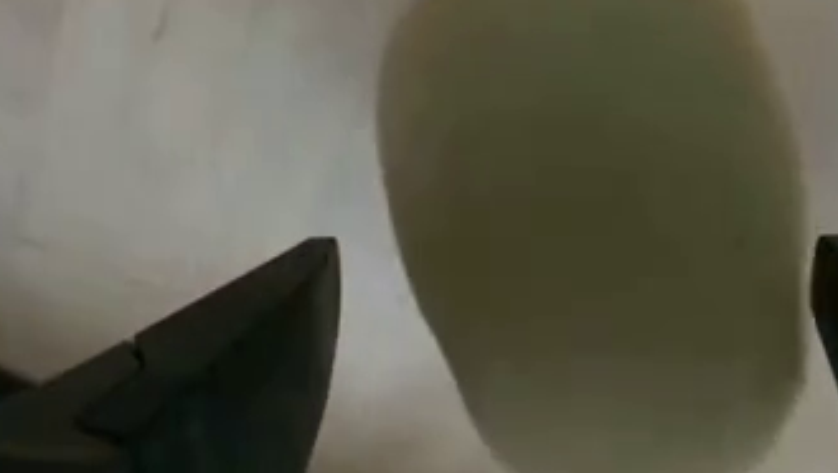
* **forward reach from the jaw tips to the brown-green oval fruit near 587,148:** 0.012 m
